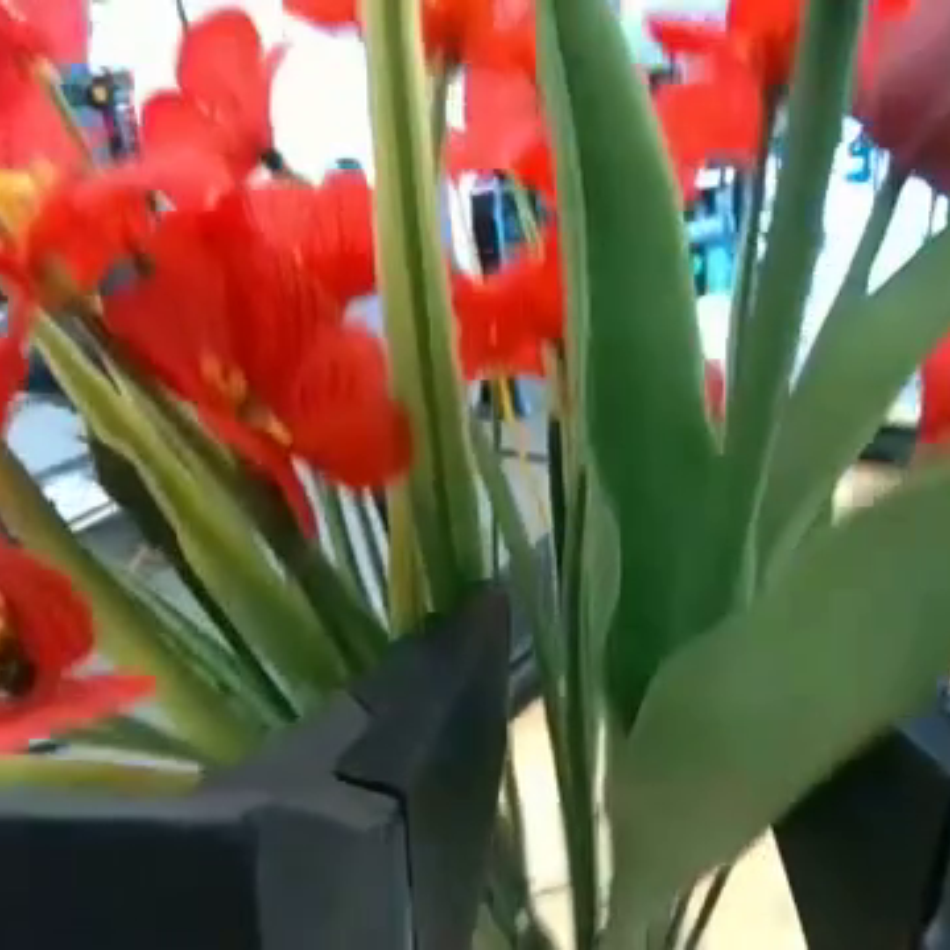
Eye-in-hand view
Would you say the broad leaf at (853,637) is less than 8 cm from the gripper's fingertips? Yep.
